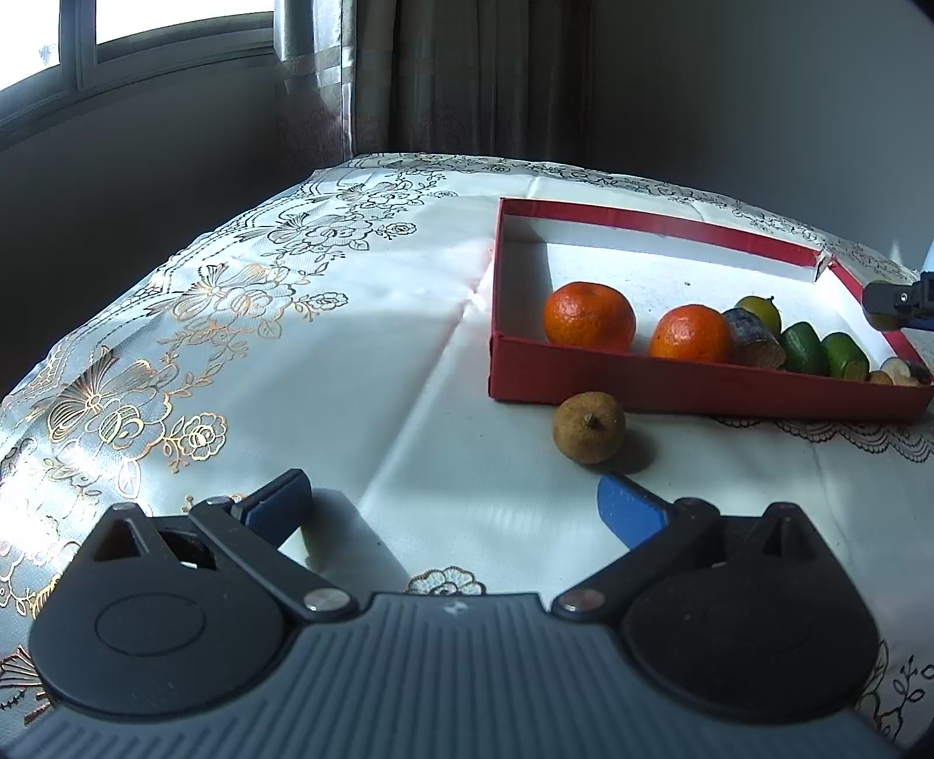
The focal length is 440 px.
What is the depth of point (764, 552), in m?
0.067
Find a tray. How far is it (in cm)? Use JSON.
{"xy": [663, 262], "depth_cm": 30.2}
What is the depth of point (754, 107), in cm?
79.3
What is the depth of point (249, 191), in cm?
68.9
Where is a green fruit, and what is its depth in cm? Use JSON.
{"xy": [753, 304], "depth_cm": 20.8}
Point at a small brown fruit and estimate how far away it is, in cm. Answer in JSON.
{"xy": [588, 428], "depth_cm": 15.1}
